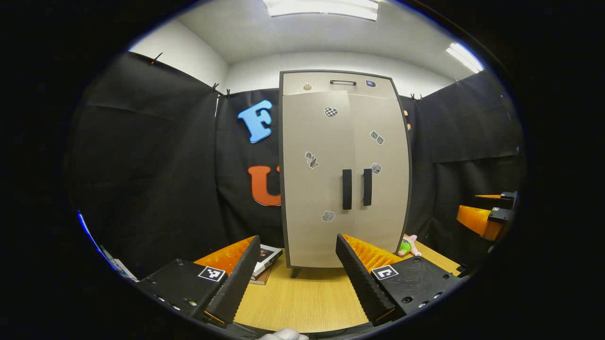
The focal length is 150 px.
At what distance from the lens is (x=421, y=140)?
932mm

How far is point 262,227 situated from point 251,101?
107.3 centimetres

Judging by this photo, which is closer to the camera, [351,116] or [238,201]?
[351,116]

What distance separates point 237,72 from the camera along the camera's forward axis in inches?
51.53

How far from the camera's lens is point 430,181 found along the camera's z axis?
93.5 centimetres

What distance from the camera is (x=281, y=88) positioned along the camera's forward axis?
505 mm

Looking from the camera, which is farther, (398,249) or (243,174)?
(243,174)

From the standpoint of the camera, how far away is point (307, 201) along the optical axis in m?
0.482

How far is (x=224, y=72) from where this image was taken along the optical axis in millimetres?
1282

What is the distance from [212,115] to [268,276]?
1.194 meters

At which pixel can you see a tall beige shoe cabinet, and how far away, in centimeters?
(345, 170), 46.6 centimeters

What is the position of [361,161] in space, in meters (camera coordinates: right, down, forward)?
(0.203, -0.039, 0.481)

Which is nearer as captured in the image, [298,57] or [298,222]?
[298,222]

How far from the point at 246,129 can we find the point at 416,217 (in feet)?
5.157

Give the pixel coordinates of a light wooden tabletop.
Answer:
(306,297)

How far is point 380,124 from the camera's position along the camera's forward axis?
47.9cm

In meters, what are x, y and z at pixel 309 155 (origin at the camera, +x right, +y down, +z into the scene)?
(0.026, -0.059, 0.478)

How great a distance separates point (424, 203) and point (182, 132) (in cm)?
185.8

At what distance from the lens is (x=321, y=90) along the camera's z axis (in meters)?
0.500
